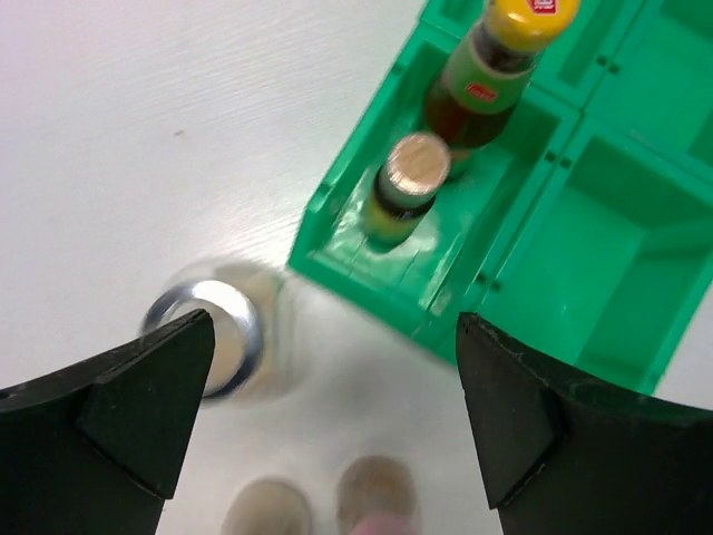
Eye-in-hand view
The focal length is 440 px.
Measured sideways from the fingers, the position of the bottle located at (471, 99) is 6 centimeters to the right.
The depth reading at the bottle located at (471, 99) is 21 centimeters.
